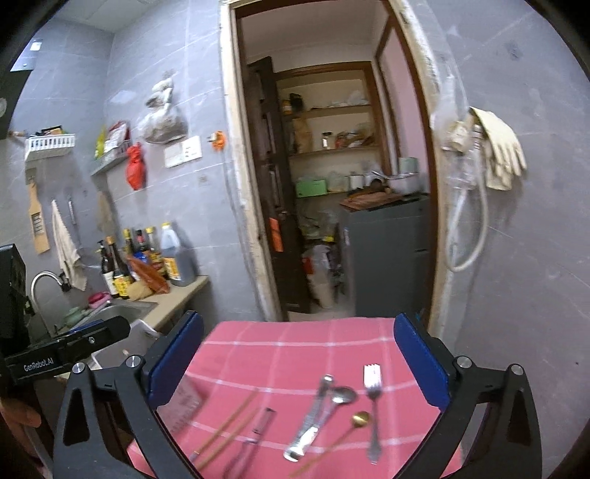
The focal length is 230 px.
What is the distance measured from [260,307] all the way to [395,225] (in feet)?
2.472

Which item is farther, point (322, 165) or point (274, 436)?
point (322, 165)

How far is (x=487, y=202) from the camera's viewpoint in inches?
19.87

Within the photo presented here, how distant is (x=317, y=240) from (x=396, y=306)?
39.84 inches

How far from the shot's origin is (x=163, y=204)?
80.9 centimetres

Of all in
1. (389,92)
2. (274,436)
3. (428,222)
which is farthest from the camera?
(389,92)

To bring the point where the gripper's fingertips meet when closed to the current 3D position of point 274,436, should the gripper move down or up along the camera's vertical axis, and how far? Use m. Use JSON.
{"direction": "down", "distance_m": 0.239}

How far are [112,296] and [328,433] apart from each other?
3.302ft

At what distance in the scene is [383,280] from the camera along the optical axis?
115.1 cm

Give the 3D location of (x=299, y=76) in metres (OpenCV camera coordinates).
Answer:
(0.032, -1.536, 1.604)

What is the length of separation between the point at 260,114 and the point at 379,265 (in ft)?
4.087

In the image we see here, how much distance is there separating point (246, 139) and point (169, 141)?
0.304 m

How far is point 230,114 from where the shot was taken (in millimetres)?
673

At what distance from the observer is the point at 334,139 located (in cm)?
181.8

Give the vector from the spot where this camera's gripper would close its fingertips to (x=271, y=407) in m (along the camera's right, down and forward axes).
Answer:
(-0.041, 0.223, 0.174)

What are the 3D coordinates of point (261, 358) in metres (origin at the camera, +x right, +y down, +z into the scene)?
(-0.067, 0.216, 0.406)

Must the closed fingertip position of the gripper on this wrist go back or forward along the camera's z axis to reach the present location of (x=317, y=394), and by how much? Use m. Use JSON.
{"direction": "forward", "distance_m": 0.182}

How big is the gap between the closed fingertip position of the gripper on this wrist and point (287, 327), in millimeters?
392

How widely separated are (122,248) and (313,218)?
1.621m

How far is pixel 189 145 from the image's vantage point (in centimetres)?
71.0

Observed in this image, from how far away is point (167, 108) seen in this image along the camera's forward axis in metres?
0.613

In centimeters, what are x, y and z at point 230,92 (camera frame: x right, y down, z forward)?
(-23.3, -55.6, 64.3)

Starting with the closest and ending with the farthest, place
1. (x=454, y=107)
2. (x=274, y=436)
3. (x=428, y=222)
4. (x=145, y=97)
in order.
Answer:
(x=274, y=436) → (x=454, y=107) → (x=145, y=97) → (x=428, y=222)

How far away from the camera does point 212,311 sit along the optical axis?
0.936 metres

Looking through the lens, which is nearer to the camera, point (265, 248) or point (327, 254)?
point (265, 248)

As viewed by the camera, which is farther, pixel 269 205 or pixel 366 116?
pixel 366 116

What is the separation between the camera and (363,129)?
1757mm
